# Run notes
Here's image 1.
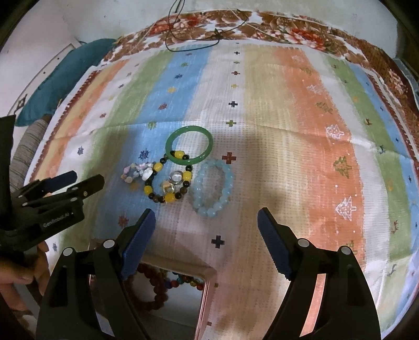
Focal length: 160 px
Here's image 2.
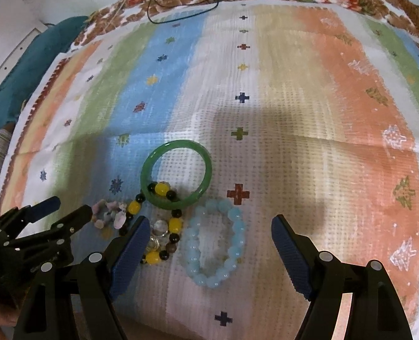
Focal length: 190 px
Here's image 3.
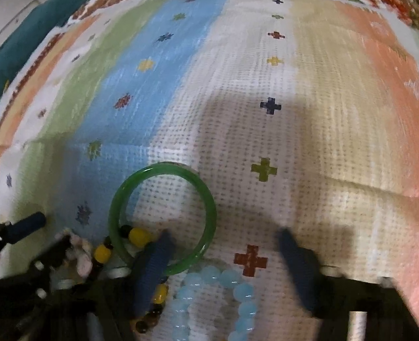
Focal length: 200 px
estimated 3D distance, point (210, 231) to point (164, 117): 9.8 cm
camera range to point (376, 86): 13.7 cm
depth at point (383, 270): 8.3 cm
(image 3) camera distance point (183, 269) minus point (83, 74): -12.1 cm
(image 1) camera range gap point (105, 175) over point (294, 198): 6.0 cm
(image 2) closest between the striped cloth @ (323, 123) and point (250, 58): the striped cloth @ (323, 123)
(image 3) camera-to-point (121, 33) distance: 25.4 cm
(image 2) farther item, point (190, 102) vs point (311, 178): point (190, 102)
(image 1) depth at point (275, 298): 13.4 cm
